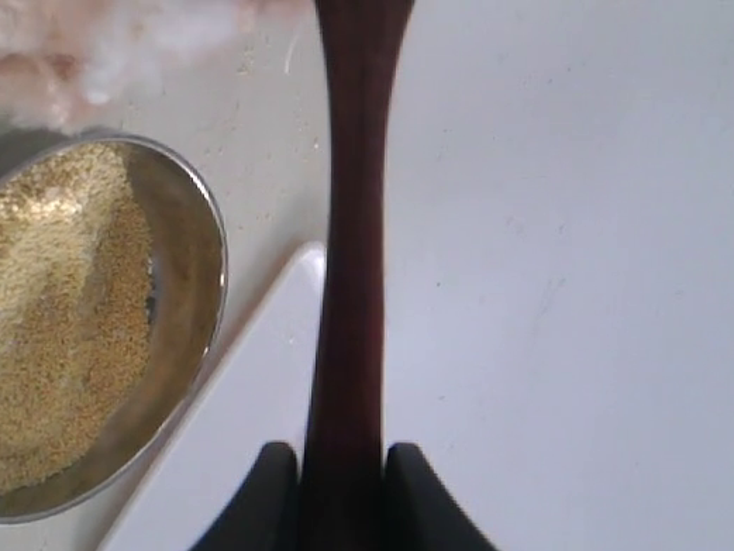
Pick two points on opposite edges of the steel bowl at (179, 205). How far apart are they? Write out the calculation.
Actual size ≈ 13.2 cm
Edge pixels: (61, 135), (61, 510)
Size in the image = 510 - 135 = 375 px
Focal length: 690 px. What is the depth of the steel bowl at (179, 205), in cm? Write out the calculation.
Distance from the camera = focal length · actual size / size in the image = 690 · 13.2 / 375 = 24.3 cm
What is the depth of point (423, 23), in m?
0.461
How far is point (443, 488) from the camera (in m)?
0.099
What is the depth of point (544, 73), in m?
0.427
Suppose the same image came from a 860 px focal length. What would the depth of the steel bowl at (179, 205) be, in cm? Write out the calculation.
Distance from the camera = focal length · actual size / size in the image = 860 · 13.2 / 375 = 30.3 cm
